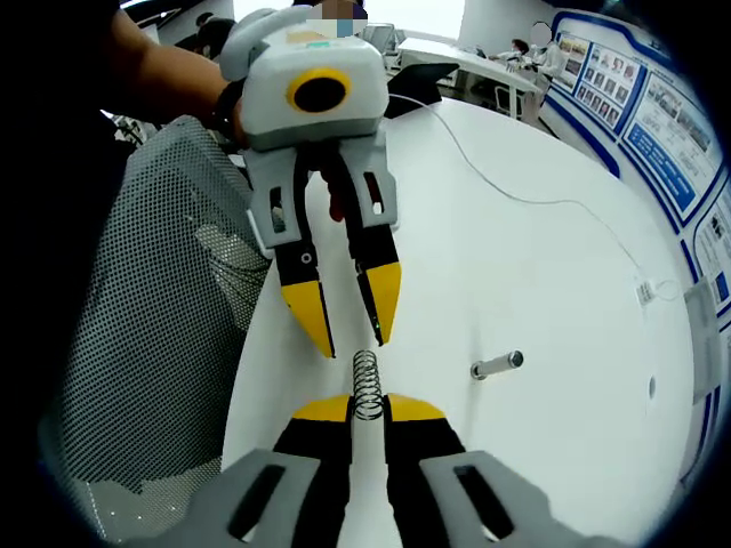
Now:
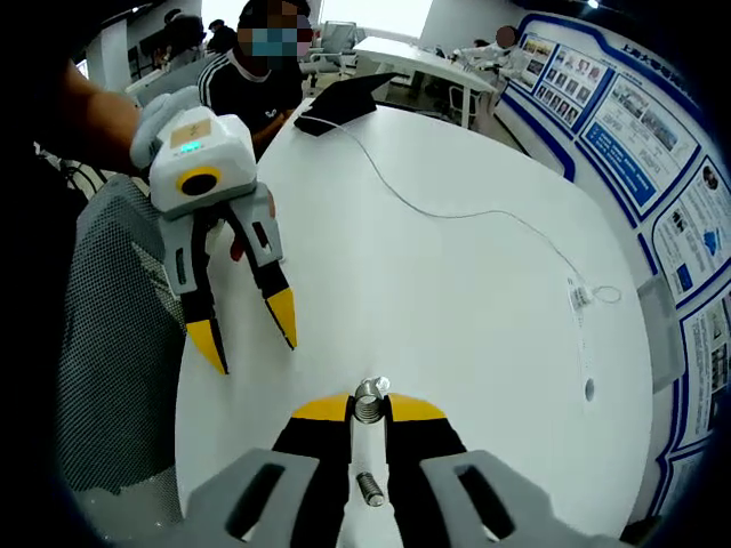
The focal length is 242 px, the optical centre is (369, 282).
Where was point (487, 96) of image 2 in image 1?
[531, 96]
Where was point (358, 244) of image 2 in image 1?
[453, 220]
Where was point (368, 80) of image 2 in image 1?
[436, 67]
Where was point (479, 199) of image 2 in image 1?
[553, 188]
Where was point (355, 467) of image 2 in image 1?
hidden
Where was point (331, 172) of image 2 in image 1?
[413, 151]
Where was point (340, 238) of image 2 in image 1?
[435, 212]
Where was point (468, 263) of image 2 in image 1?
[556, 248]
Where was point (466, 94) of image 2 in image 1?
[512, 94]
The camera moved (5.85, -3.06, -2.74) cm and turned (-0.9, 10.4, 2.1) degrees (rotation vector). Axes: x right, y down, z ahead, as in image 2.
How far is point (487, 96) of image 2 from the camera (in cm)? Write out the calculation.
Same point in image 1: (531, 96)
Lens distortion: too large to triangulate
Estimated depth ≈ 157.4 cm
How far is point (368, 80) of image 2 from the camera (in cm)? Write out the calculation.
Same point in image 1: (436, 67)
Lens distortion: too large to triangulate
Estimated depth ≈ 35.5 cm
